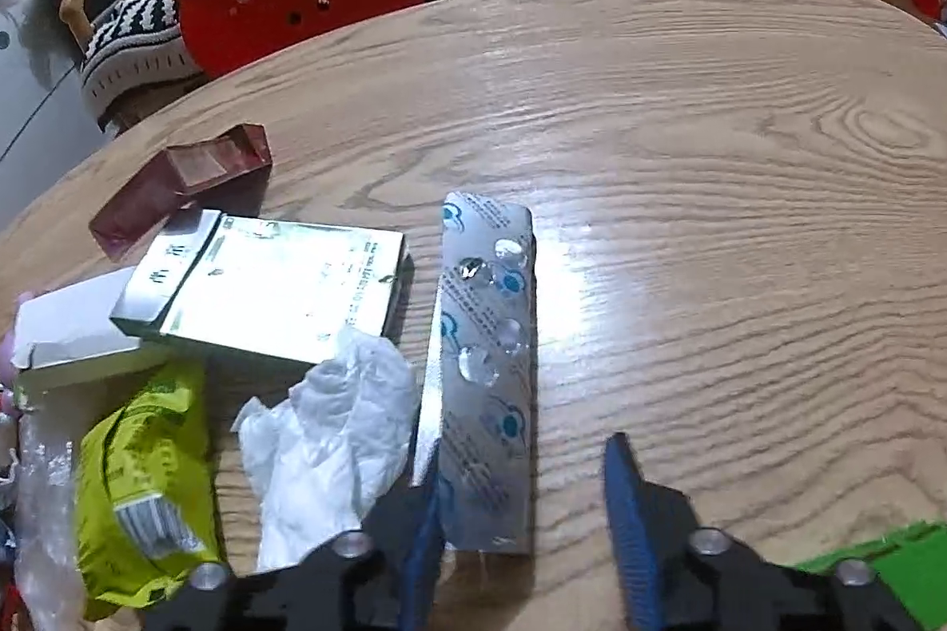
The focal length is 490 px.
Question: If the camera's view of one object were obstructed by the other after lining them up, which would be getting obstructed, the green toy car at [905, 576] or the silver blister pack at [486, 368]?
Answer: the silver blister pack

Question: Would a line sliding down from the top of the photo reach the green toy car at [905, 576] before the silver blister pack at [486, 368]?
Answer: no

Question: If a flashlight at the silver blister pack at [486, 368] were aimed straight at the green toy car at [905, 576], which way across the photo would its beam point, left or right?
Answer: right

Question: If a robot cleared objects in order of distance from the camera, nearest first, would the green toy car at [905, 576] be cleared before the white tissue at [330, 448]?
Answer: yes

Question: Dragging a cursor across the photo from the left edge to the right edge, which would it pass first, the green toy car at [905, 576] or the white tissue at [330, 448]?
Answer: the white tissue

Question: To decrease the gap between the silver blister pack at [486, 368] and the white tissue at [330, 448] by moving only the silver blister pack at [486, 368], do I sweep it left or right in the image?
Answer: left

